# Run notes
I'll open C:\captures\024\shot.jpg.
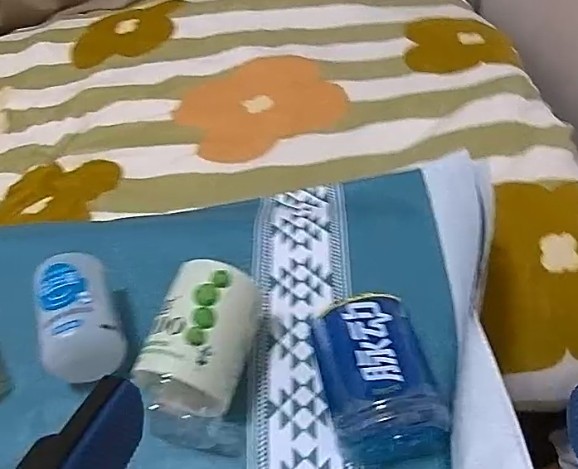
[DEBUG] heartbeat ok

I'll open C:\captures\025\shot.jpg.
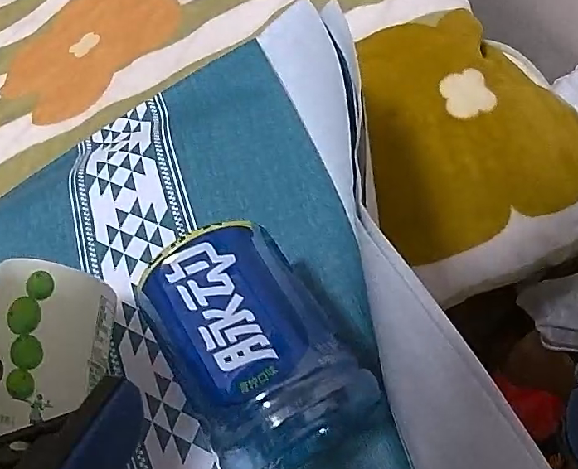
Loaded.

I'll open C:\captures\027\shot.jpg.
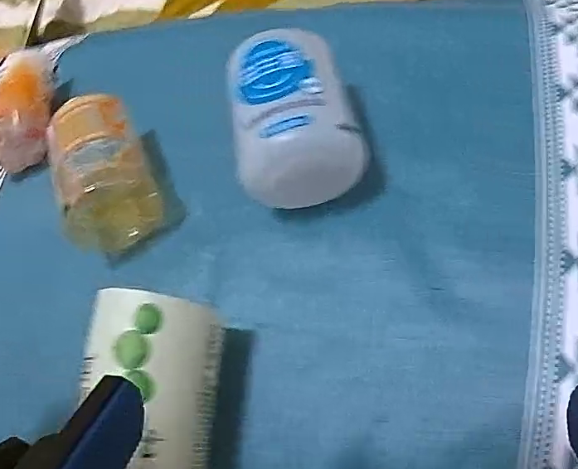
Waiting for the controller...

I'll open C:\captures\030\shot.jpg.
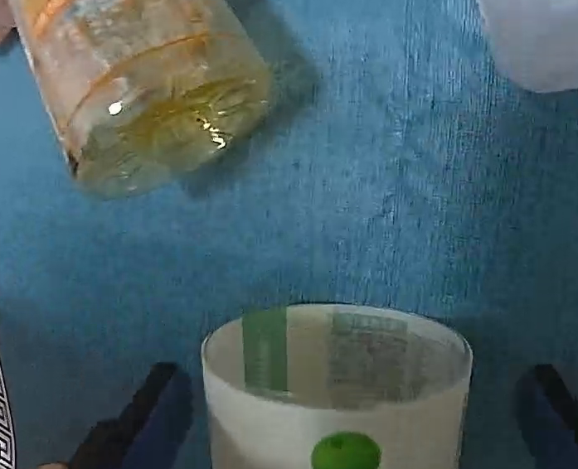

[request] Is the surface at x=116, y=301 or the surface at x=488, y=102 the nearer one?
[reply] The surface at x=488, y=102
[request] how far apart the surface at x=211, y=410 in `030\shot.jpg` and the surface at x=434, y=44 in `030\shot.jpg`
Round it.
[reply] 4 inches
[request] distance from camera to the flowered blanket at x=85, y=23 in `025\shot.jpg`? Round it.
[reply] 27 inches
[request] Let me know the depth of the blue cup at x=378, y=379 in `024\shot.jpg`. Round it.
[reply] 10 inches
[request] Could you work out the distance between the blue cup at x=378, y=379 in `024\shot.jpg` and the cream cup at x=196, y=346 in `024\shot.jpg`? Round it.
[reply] 4 inches
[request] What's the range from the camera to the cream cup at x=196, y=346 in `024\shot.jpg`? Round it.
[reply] 11 inches
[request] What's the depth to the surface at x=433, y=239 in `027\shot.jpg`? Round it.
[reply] 9 inches
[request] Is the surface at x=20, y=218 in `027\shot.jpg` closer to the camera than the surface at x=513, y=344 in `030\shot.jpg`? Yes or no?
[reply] No
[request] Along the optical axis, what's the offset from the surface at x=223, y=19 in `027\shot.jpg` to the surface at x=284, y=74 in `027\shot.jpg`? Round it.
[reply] -5 inches
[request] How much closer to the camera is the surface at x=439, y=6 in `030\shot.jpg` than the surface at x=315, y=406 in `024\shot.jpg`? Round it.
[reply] 8 inches
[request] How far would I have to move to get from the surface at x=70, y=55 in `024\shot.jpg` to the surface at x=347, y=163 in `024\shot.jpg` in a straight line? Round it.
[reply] 29 inches
